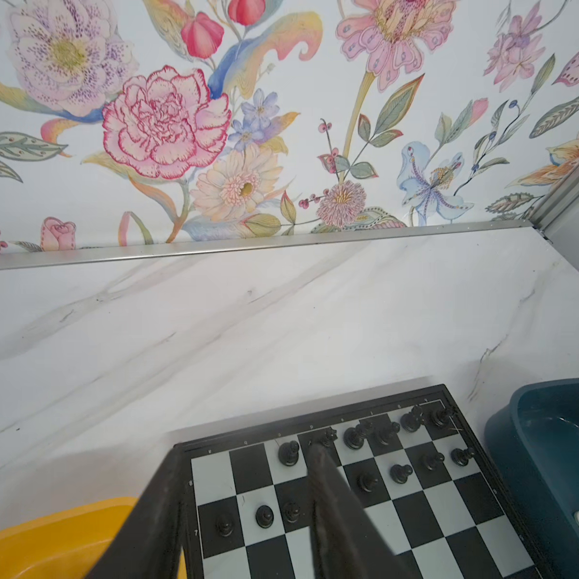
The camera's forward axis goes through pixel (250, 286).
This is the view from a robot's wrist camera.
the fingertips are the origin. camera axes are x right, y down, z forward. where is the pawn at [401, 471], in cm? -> 14.9, 11.9, 21.6
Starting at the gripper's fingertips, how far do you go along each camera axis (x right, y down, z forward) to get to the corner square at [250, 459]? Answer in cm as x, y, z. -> 0.4, 10.9, 21.9
